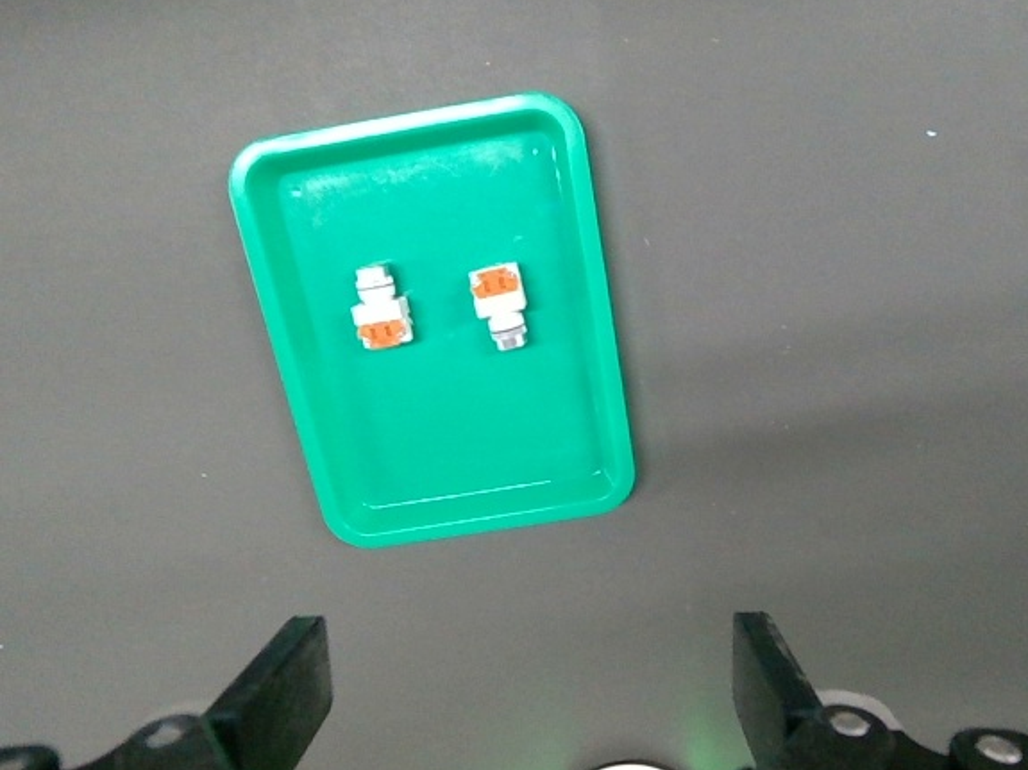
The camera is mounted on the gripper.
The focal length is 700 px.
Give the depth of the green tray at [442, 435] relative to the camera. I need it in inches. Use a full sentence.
Relative to the camera, the green tray at [442, 435] sits at a depth of 23.1 inches.
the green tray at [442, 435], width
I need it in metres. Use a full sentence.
For the green tray at [442, 435], the width is 0.262 metres.
